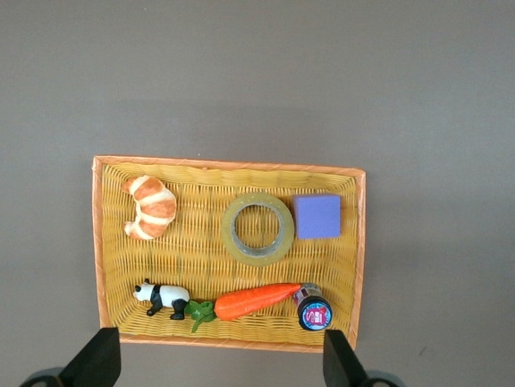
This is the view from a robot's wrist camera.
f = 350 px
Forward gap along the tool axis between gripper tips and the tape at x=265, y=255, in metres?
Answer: 0.355 m
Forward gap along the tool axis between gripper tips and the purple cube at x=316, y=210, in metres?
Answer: 0.338 m
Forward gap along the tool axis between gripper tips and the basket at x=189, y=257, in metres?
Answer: 0.405 m
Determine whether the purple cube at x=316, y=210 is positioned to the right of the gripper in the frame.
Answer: Yes
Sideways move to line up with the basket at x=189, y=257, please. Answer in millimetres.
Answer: 78 mm to the left
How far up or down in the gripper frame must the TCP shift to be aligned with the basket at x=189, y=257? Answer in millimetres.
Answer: 37 mm down
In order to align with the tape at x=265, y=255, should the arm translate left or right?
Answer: Right
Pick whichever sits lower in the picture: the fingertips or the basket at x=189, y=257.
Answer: The fingertips
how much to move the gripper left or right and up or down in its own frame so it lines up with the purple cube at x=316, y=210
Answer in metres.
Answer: 0.115 m to the right, then 0.044 m up
